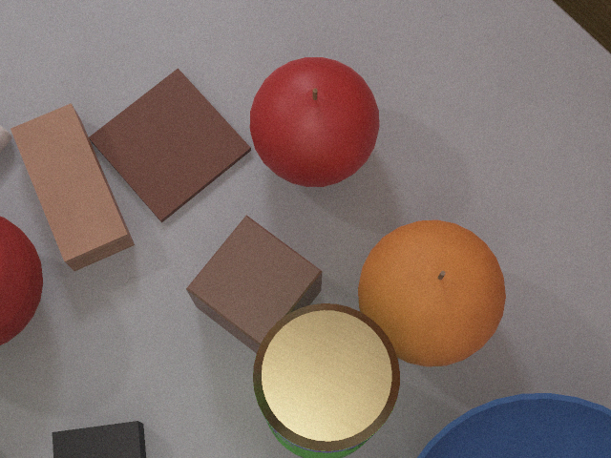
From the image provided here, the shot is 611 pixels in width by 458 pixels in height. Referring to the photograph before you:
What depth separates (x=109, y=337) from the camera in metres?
0.55

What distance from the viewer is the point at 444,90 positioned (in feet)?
1.93

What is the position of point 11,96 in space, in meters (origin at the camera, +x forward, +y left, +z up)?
(0.588, 0.183, 0.082)

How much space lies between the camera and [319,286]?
0.53 metres

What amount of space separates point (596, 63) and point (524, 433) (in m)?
0.24

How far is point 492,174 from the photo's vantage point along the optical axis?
0.57 meters

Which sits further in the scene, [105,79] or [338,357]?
[105,79]

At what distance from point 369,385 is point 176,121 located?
0.24 meters

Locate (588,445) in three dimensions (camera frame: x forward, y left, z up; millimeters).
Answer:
(509, -153, -117)

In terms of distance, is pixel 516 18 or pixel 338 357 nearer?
pixel 338 357

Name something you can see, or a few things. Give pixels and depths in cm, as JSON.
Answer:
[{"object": "cube", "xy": [254, 283], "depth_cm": 50.2}, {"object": "tile", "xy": [170, 144], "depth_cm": 57.4}]

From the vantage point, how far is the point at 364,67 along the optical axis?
59.3 centimetres

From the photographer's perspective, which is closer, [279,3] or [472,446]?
[472,446]

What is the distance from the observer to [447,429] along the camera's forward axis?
0.49 meters

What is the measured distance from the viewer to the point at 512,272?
1.826 ft

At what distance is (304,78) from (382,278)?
11.9 cm

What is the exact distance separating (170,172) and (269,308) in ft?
0.40

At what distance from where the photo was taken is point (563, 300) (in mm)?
552
